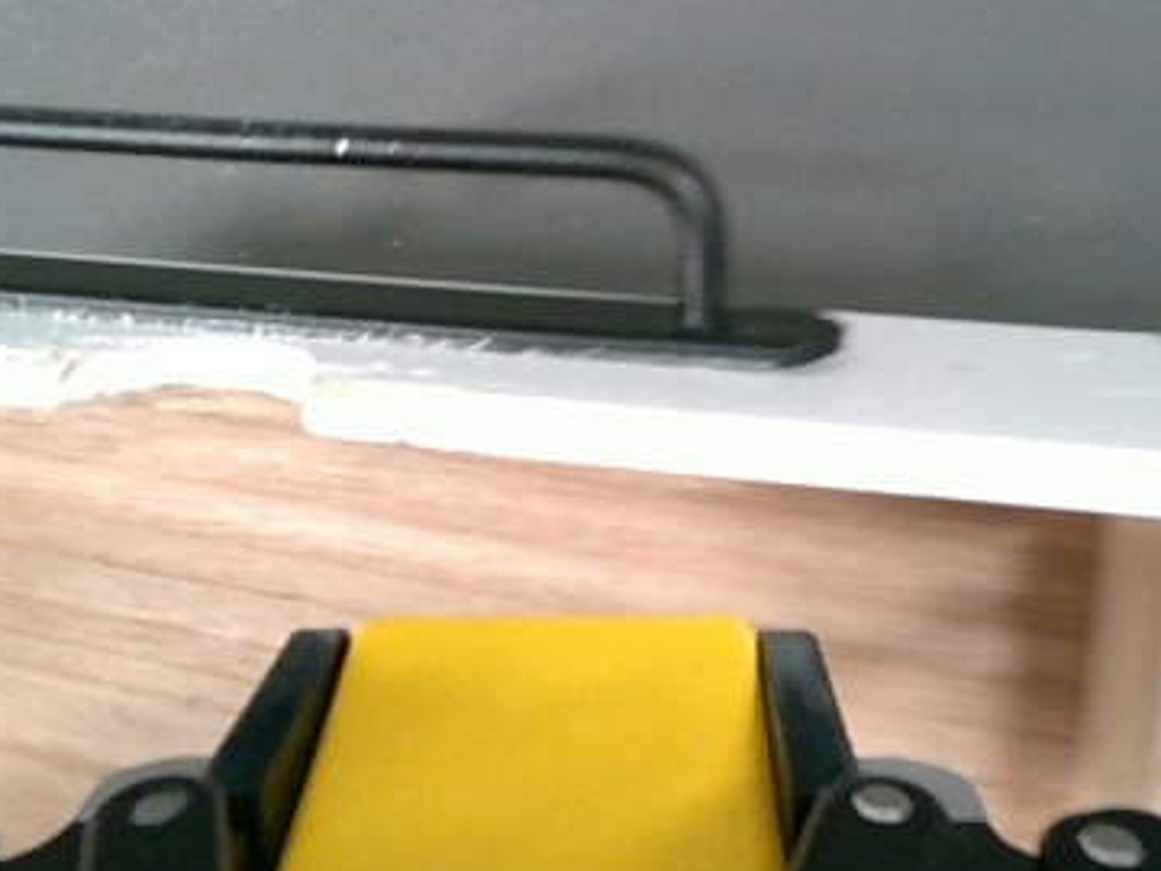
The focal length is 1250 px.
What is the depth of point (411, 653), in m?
0.144
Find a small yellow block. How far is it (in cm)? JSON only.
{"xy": [530, 850], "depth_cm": 11.7}
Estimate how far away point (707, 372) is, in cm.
19.2
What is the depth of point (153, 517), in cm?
25.6
